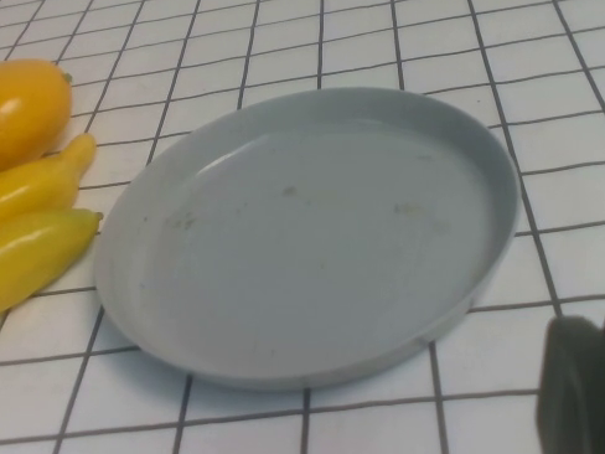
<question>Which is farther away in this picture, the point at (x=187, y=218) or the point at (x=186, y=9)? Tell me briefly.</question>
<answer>The point at (x=186, y=9), I'd say.</answer>
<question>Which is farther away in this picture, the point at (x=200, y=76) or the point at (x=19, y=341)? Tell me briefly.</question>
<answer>The point at (x=200, y=76), I'd say.</answer>
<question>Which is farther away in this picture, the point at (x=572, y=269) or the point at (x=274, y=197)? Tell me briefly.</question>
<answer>The point at (x=274, y=197), I'd say.</answer>
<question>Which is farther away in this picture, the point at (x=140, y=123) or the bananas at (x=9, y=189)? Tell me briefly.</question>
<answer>The point at (x=140, y=123), I'd say.</answer>
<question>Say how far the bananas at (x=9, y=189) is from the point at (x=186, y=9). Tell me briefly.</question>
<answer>The distance is about 24.9cm.</answer>
